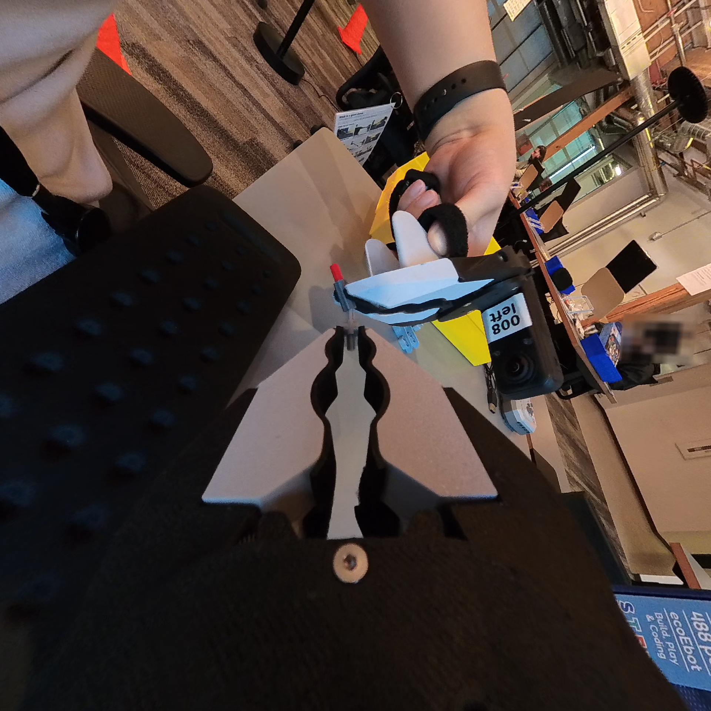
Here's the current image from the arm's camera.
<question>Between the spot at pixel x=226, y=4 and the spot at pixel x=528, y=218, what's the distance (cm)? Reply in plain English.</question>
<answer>It's about 306.9 centimetres.</answer>
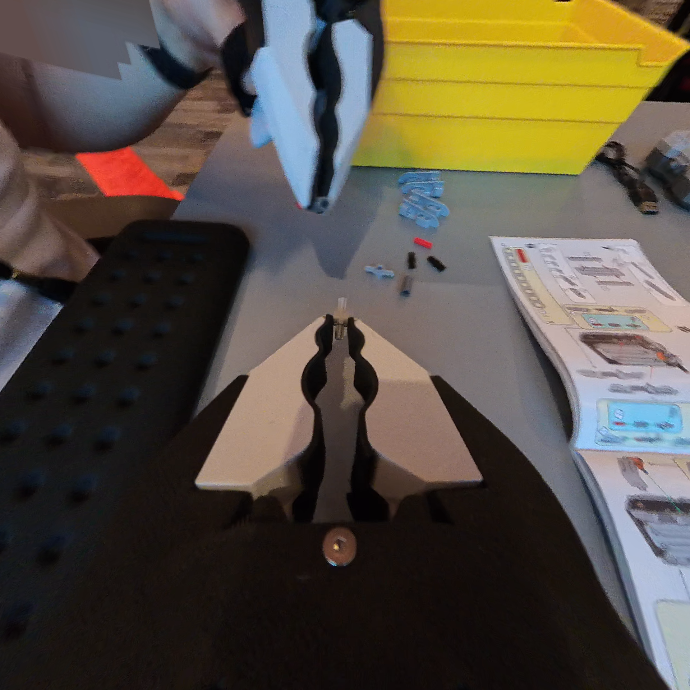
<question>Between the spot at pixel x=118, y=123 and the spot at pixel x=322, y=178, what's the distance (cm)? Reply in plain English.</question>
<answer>It's about 25.2 centimetres.</answer>
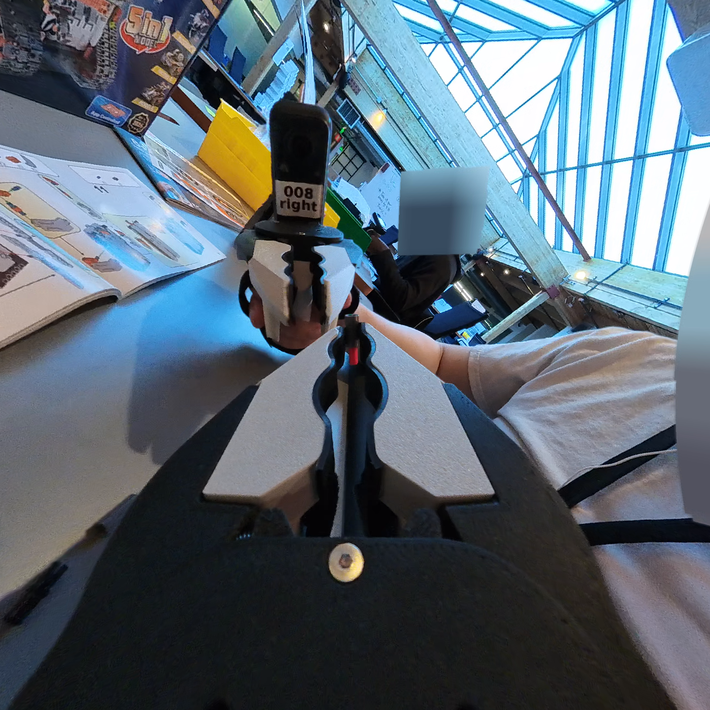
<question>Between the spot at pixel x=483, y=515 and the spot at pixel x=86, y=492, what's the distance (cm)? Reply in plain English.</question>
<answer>It's about 15.1 centimetres.</answer>
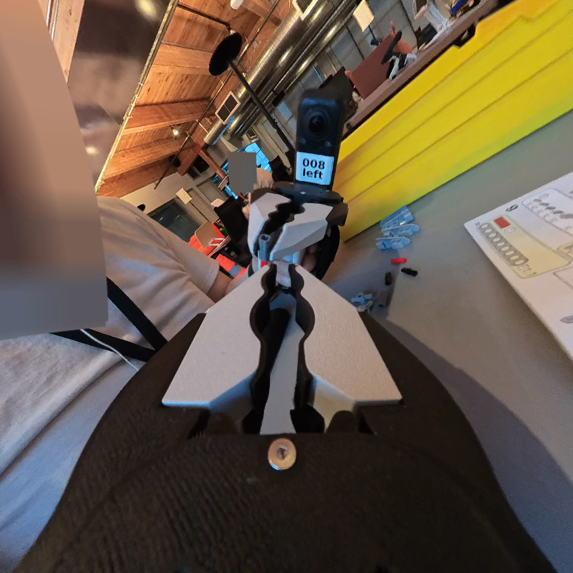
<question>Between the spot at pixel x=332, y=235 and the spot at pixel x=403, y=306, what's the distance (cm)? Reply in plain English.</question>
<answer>It's about 9.7 centimetres.</answer>
